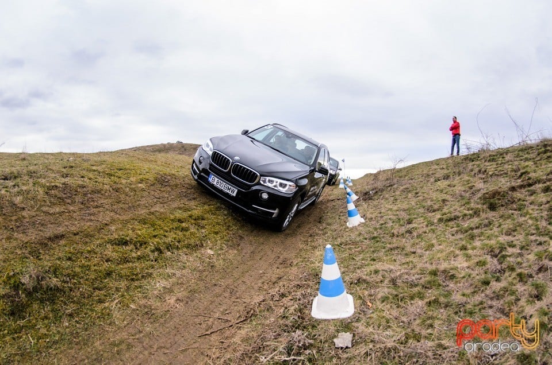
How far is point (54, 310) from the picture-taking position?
2947mm

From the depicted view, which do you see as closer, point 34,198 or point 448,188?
point 34,198

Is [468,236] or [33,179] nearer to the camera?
[468,236]

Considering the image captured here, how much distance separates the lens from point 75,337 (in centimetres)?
279

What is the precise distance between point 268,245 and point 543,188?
4144mm

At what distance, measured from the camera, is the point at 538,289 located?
2.55m

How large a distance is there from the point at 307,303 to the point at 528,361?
70.3 inches

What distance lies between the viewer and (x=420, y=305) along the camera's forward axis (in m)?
2.80

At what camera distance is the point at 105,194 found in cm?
498

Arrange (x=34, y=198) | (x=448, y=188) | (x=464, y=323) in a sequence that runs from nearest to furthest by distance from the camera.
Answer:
(x=464, y=323) < (x=34, y=198) < (x=448, y=188)

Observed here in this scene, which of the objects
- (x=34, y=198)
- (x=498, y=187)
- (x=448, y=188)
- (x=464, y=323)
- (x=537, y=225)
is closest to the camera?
(x=464, y=323)

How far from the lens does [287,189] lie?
5285 millimetres

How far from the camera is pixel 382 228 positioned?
5383 mm

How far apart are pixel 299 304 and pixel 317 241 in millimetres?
2413

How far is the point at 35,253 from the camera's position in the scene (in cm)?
340

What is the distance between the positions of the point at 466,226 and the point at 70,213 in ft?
17.7

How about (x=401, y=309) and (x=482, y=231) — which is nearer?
(x=401, y=309)

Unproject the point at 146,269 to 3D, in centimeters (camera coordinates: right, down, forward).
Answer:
(-155, 105, 375)

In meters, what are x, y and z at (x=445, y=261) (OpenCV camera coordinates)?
(1.88, 0.88, 3.46)

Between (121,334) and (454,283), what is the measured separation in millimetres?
3173

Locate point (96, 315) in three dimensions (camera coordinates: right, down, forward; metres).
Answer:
(-1.74, 1.29, 3.02)

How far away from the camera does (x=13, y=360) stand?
2496 millimetres

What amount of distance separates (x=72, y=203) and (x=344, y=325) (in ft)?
13.3
